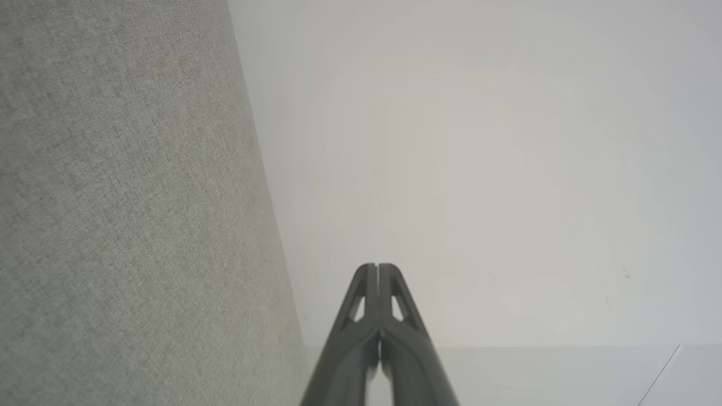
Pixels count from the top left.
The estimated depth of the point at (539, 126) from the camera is 51 cm.
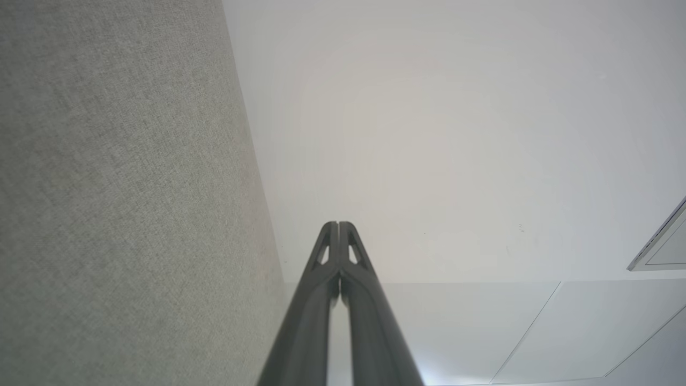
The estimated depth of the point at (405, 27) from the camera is 45 cm.
